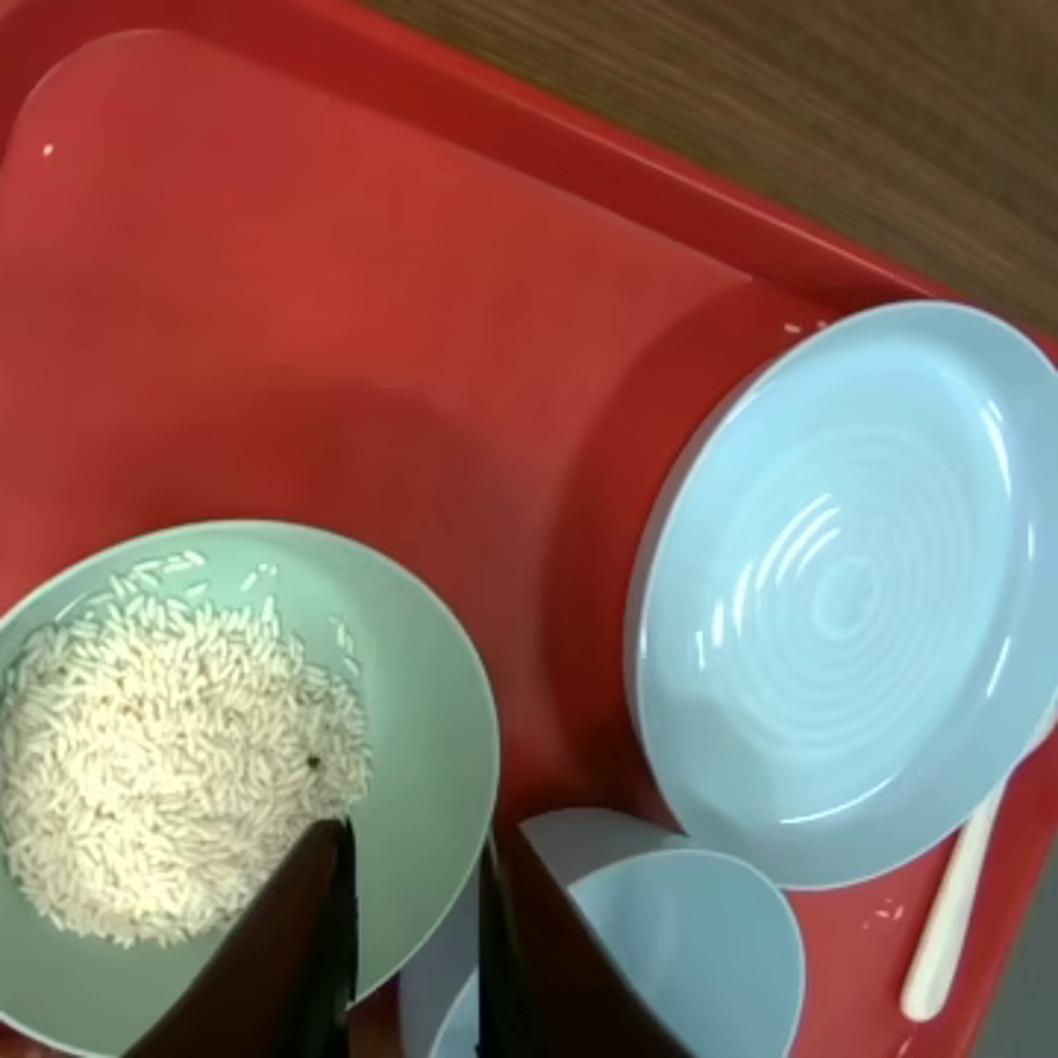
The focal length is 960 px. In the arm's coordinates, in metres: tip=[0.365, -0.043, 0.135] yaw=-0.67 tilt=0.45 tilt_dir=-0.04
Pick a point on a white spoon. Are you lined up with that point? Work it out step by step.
White spoon: pixel (941, 941)
Going straight down, the gripper lands at: (203, 567)
Gap right in the image ≈ 0.268 m
Gap up in the image ≈ -0.165 m
Image right, in the arm's axes = (cos(yaw), sin(yaw)) = (cos(-0.67), sin(-0.67)) = (0.784, -0.621)
Image up, in the arm's axes = (-sin(yaw), cos(yaw)) = (0.621, 0.784)
Move = gap right * image right + gap up * image up = 0.268 * (0.784, -0.621) + (-0.165) * (0.621, 0.784) = (0.108, -0.296) m
New position = tip + move = (0.365, -0.043) + (0.108, -0.296) = (0.473, -0.339) m
Distance to move = sqrt(0.108^2 + (-0.296)^2) = 0.315 m
Lined up (within 0.02 m)? 0.315 >= 0.02, so no
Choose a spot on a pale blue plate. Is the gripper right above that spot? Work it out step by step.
Pale blue plate: pixel (871, 562)
Going straight down, the gripper lands at: (203, 567)
Gap right in the image ≈ 0.215 m
Gap up in the image ≈ -0.016 m
Image right, in the arm's axes = (cos(yaw), sin(yaw)) = (cos(-0.67), sin(-0.67)) = (0.784, -0.621)
Image up, in the arm's axes = (-sin(yaw), cos(yaw)) = (0.621, 0.784)
Move = gap right * image right + gap up * image up = 0.215 * (0.784, -0.621) + (-0.016) * (0.621, 0.784) = (0.159, -0.146) m
New position = tip + move = (0.365, -0.043) + (0.159, -0.146) = (0.524, -0.189) m
Distance to move = sqrt(0.159^2 + (-0.146)^2) = 0.216 m
Lined up (within 0.02 m)? 0.216 >= 0.02, so no
